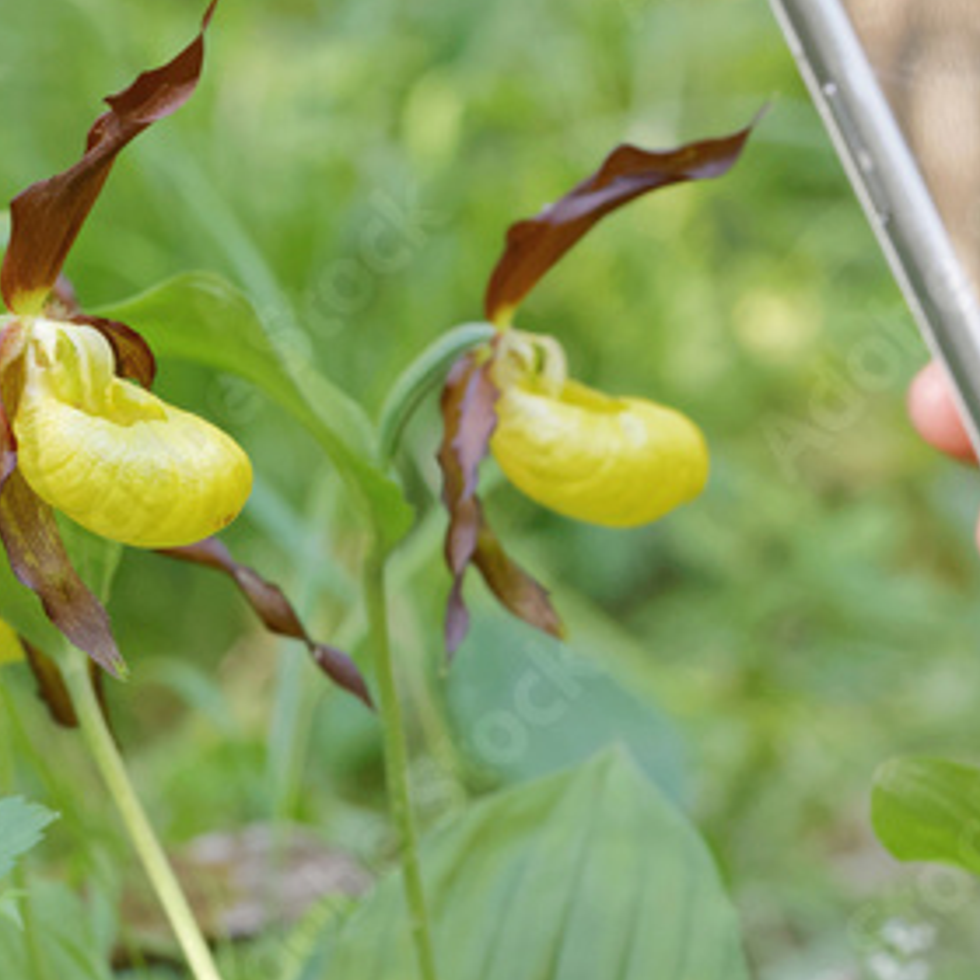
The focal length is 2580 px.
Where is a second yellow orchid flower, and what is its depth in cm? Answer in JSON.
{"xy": [120, 446], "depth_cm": 33.4}
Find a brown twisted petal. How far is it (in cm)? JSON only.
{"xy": [600, 204], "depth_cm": 38.2}
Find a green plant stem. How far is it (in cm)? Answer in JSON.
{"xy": [159, 869], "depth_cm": 38.6}
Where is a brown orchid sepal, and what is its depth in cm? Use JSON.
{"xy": [89, 173], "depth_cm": 33.3}
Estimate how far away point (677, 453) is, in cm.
39.1
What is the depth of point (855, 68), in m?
0.427
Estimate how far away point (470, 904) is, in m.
0.425
